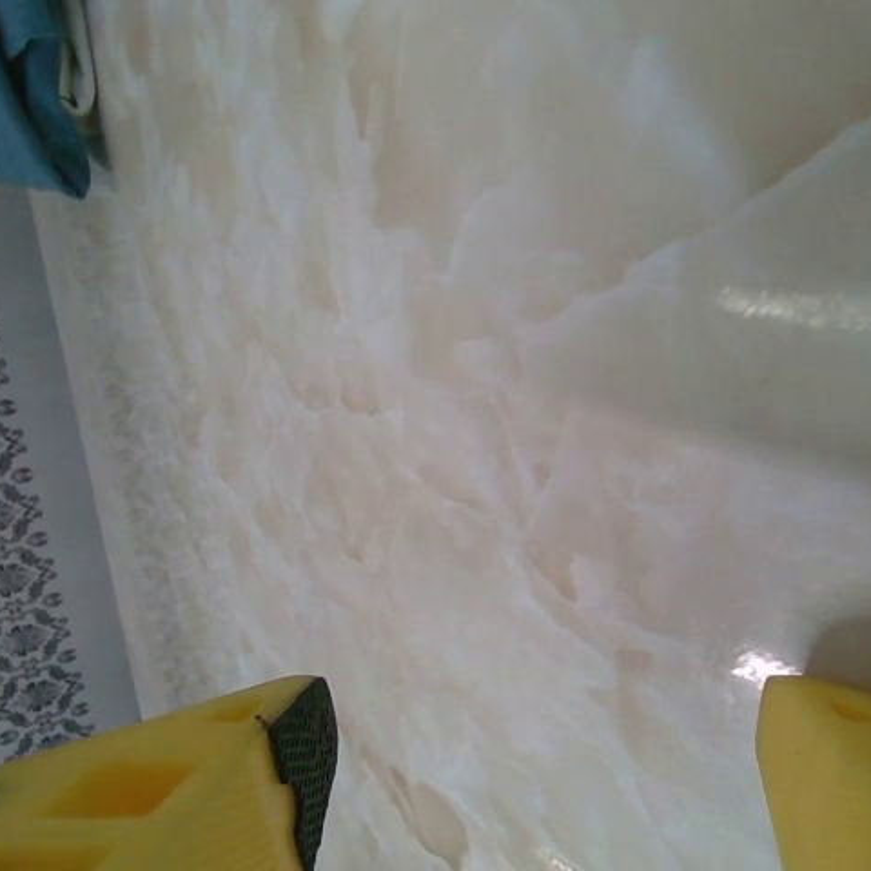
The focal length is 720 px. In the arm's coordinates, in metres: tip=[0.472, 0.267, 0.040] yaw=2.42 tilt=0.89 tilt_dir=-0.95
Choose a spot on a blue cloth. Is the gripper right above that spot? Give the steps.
Blue cloth: pixel (19, 135)
Where the gripper would land: (671, 646)
Error right in the image ≈ -0.307 m
Error up in the image ≈ 0.103 m
Image right, in the arm's axes = (cos(yaw), sin(yaw)) = (cos(2.42), sin(2.42)) = (-0.751, 0.661)
Image up, in the arm's axes = (-sin(yaw), cos(yaw)) = (-0.661, -0.751)
Move = error right × image right + error up × image up = -0.307 × (-0.751, 0.661) + 0.103 × (-0.661, -0.751) = (0.162, -0.280) m
New position = tip + move = (0.472, 0.267) + (0.162, -0.280) = (0.634, -0.013) m
Length of the move = √(0.162² + (-0.280)²) = 0.323 m
Lined up (within 0.02 m)? 0.323 ≥ 0.02, so no
